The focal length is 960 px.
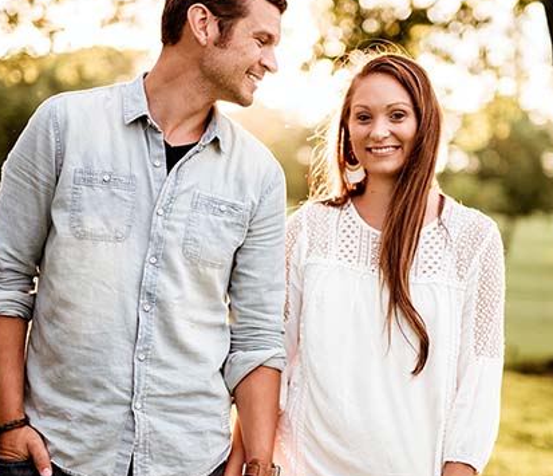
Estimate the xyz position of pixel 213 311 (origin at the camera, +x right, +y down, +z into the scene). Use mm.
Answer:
(-170, 200, 2608)

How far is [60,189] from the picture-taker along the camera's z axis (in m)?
2.47

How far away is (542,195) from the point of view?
5181cm

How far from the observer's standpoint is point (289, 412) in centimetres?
278

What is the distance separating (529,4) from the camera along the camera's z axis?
474 inches

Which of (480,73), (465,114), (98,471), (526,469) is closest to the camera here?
(98,471)

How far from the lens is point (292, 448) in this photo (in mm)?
2766

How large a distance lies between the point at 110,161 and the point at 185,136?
0.82ft

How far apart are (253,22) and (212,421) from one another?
1083 millimetres

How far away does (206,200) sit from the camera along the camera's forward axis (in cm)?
259

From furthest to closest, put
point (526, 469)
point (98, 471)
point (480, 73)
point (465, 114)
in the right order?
point (465, 114) → point (480, 73) → point (526, 469) → point (98, 471)

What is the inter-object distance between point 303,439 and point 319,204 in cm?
71

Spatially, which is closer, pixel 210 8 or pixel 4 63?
pixel 210 8

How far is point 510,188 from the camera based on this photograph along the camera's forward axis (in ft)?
170

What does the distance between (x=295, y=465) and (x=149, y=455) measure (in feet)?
1.53

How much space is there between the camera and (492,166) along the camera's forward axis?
52.4 metres

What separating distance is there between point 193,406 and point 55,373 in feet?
1.21

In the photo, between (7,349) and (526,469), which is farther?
(526,469)

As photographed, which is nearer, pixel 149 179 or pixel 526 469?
pixel 149 179

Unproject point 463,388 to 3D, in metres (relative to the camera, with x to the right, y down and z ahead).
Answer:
(0.52, 0.42, 2.66)

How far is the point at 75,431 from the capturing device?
2478 millimetres

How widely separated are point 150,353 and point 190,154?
1.77 ft

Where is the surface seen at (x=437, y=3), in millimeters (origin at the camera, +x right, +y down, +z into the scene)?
(1840, -2682, 11020)
